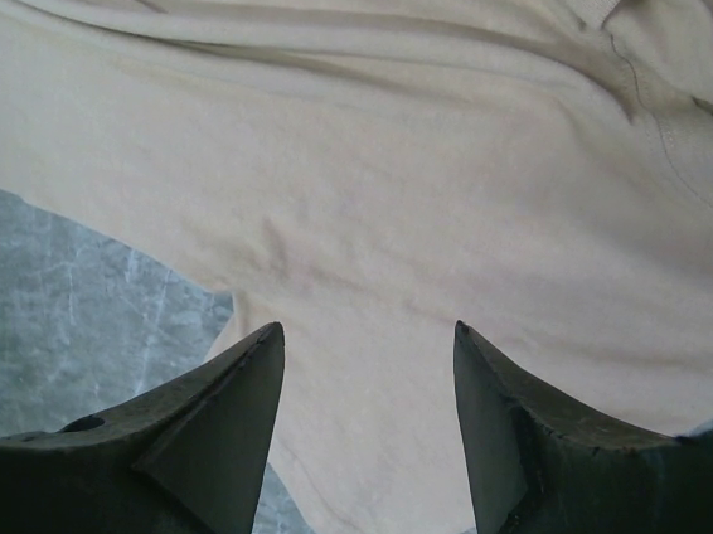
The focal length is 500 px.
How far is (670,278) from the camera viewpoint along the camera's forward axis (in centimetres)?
19.4

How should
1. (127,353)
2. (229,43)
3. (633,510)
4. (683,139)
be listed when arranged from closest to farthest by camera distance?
1. (633,510)
2. (683,139)
3. (229,43)
4. (127,353)

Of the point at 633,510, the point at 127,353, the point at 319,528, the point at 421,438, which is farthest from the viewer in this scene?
the point at 127,353

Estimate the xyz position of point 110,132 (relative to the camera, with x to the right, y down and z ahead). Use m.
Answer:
(-0.142, -0.078, 0.294)

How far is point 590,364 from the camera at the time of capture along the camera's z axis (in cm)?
21.9

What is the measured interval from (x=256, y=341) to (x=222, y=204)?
0.546 feet

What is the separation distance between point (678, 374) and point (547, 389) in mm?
154

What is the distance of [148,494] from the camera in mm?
68

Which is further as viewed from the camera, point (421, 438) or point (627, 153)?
point (421, 438)

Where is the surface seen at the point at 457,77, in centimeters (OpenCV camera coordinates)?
(4.2, -7.9, 20.5)

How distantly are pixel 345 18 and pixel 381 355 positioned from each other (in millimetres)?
164

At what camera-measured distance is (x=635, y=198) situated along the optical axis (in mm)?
190

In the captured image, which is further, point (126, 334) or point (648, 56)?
point (126, 334)

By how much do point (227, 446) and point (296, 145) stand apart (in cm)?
17.5

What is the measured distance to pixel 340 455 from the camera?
0.990ft

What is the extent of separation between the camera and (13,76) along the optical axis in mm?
312

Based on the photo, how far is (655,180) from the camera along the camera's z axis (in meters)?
0.185

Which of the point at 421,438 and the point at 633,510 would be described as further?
the point at 421,438

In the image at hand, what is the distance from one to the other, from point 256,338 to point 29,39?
27.7 centimetres

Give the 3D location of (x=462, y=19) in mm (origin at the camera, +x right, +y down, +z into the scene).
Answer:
(43, -99, 197)

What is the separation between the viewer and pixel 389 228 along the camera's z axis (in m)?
0.240

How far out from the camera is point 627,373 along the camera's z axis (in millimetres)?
213

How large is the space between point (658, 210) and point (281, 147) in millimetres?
172
